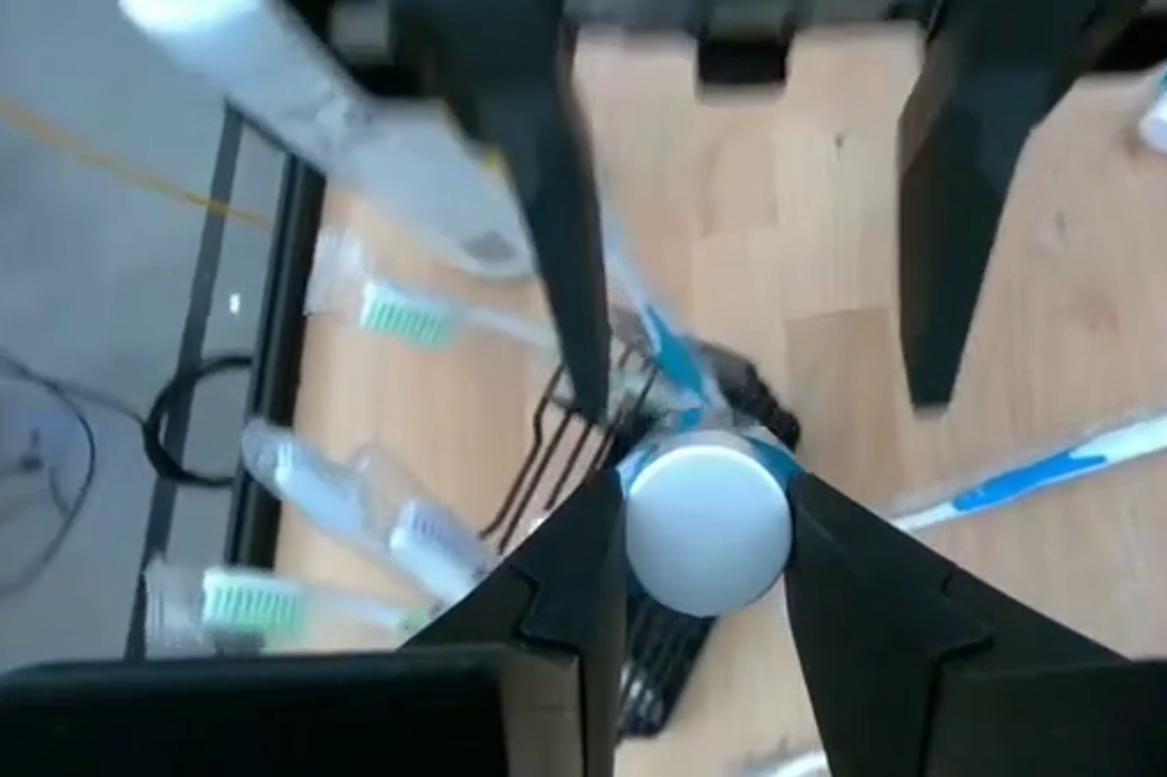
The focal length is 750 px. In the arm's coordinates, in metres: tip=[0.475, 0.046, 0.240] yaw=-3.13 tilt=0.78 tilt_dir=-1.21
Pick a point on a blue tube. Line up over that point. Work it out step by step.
Blue tube: pixel (704, 519)
Going straight down, the gripper lands at: (704, 499)
Error right in the picture: about 0.004 m
Error up in the picture: about -0.005 m
Picture right, in the arm's axes = (cos(yaw), sin(yaw)) = (cos(-3.13), sin(-3.13)) = (-1.000, -0.012)
Picture up, in the arm's axes = (-sin(yaw), cos(yaw)) = (0.012, -1.000)
Move = error right * picture right + error up * picture up = 0.004 * (-1.000, -0.012) + (-0.005) * (0.012, -1.000) = (-0.004, 0.005) m
Target = tip + move = (0.475, 0.046) + (-0.004, 0.005) = (0.471, 0.051) m
Length of the move = sqrt((-0.004)^2 + 0.005^2) = 0.006 m
Already lined up (within 0.02 m)? 0.006 < 0.02, so yes
